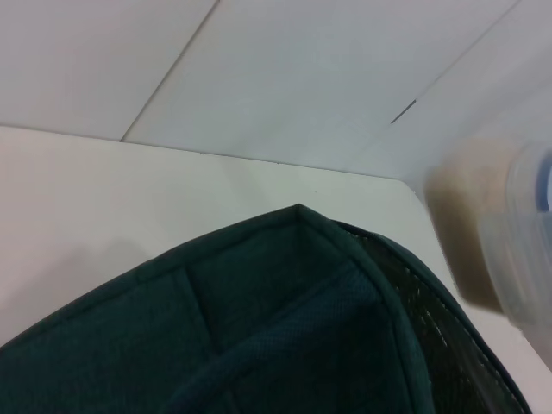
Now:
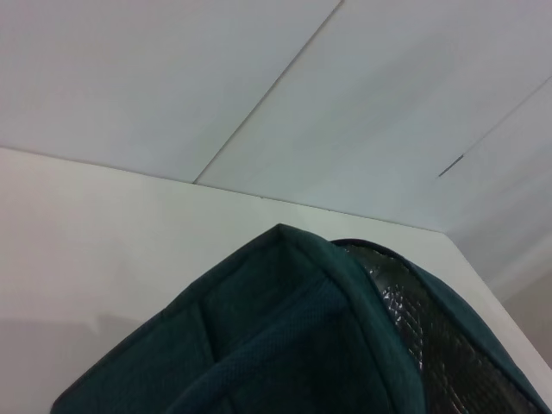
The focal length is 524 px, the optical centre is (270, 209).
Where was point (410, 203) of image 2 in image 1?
[364, 152]
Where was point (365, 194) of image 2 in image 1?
[315, 145]
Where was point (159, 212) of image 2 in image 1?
[79, 175]
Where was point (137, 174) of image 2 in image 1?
[54, 133]
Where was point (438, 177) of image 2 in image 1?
[391, 124]
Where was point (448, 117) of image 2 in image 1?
[397, 61]
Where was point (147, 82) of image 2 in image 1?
[47, 30]
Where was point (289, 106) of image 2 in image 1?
[219, 53]
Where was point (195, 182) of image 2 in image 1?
[123, 139]
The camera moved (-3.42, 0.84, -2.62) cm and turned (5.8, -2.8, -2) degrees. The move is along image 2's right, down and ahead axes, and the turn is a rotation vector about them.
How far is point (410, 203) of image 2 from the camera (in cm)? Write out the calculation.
Same point in image 1: (364, 152)
Lens distortion: small
Without the rotation = (364, 152) rotated by (-5.8, 2.8, 2) degrees = (391, 209)
Shift in x = 391 - 410 = -19 px
Pixels from centre = 391 - 270 = 121 px
Depth = (focal length * move right - pixels from centre * move ahead) / shift = (524 * (-3.42) - 121 * (-2.62)) / (-19) = (-1792.08 - (-317.02)) / (-19) = -1475.06 / (-19) = 77.6 cm
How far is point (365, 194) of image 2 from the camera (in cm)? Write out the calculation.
Same point in image 1: (315, 145)
Lens distortion: small
Without the rotation = (315, 145) rotated by (-5.8, 2.8, 2) degrees = (342, 200)
Shift in x = 342 - 365 = -23 px
Pixels from centre = 342 - 270 = 72 px
Depth = (focal length * move right - pixels from centre * move ahead) / shift = (524 * (-3.42) - 72 * (-2.62)) / (-23) = (-1792.08 - (-188.64)) / (-23) = -1603.44 / (-23) = 69.7 cm
